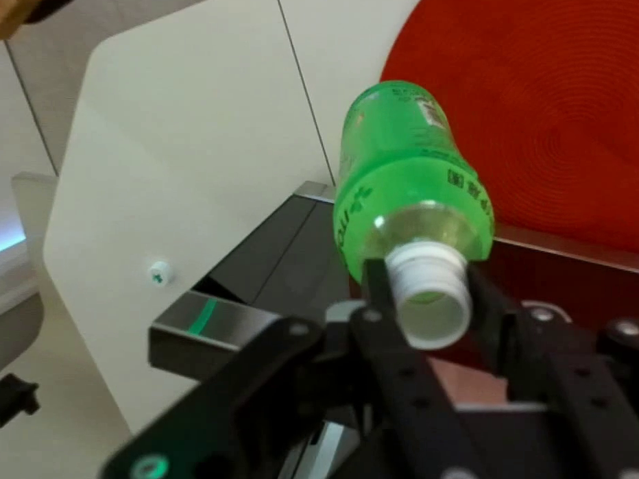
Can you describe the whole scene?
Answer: A black gripper is at the mouth end of a bottle with a bright green label, seen from close up. Behind it are a white tabletop with angled edges, a large round red surface and a dark object with a silver end. A small white cap-like item with a green mark lies on the white surface.
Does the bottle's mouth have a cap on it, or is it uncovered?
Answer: The bottle's mouth is uncovered, with no cap on it.
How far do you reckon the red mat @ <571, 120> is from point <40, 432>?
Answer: About 45.9 in.
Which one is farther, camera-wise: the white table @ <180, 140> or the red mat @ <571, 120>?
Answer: The white table.
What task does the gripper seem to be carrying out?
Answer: Handling a green bottle
